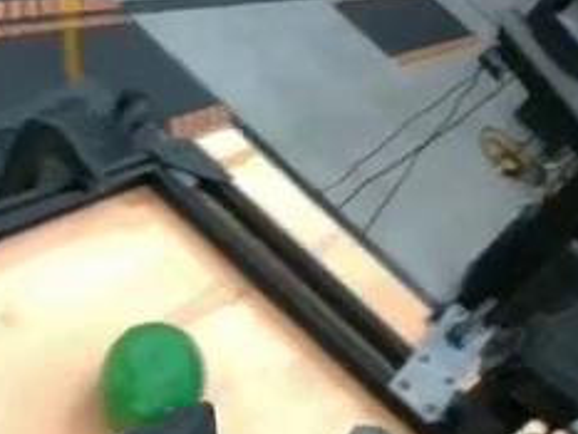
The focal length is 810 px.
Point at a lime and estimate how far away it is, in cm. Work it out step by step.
Location: (150, 383)
Edge pixels: (99, 390), (200, 356)
Apparent size = √((200 - 99)² + (390 - 356)²) = 107 px
Real size ≈ 6.5 cm
Depth = focal length · real size / apparent size = 810 · 6.5 / 107 = 49.2 cm
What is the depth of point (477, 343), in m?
0.810
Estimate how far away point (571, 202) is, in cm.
127.5
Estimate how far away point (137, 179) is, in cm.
69.0
